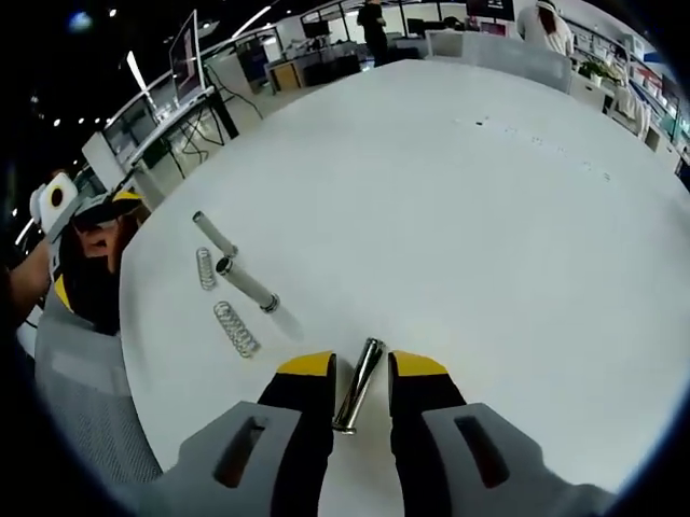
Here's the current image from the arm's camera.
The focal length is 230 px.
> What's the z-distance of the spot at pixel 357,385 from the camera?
Approx. 10.9 centimeters
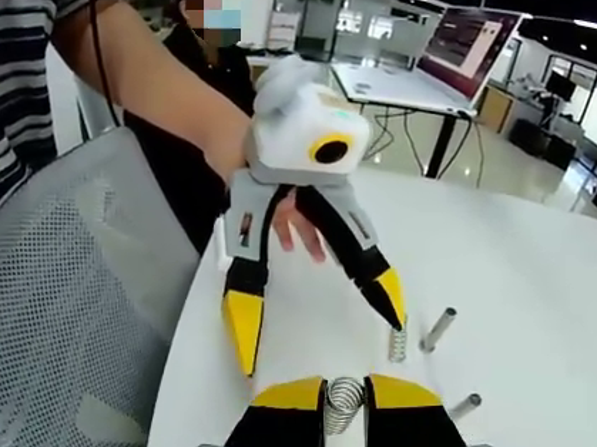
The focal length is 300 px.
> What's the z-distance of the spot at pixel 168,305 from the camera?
Approx. 28.0 centimeters
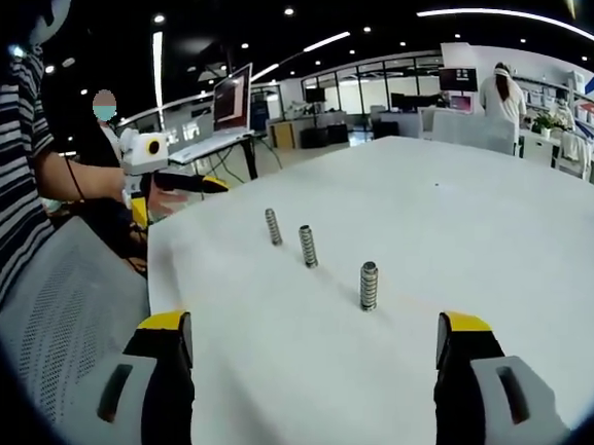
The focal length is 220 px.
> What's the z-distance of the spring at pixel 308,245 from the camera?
Approx. 26.7 centimeters
